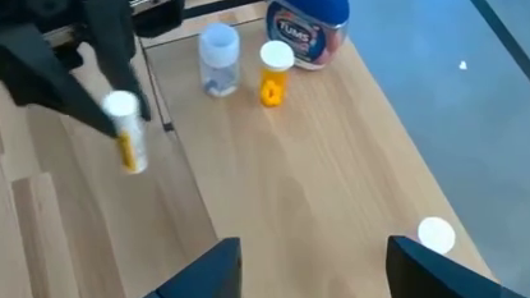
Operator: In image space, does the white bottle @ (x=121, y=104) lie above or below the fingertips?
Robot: above
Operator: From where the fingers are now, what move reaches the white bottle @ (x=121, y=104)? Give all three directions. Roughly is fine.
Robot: 10 cm left; 1 cm up; 14 cm forward
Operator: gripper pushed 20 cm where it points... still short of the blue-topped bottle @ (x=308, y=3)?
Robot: yes
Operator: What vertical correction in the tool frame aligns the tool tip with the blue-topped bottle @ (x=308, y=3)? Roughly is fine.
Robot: 7 cm up
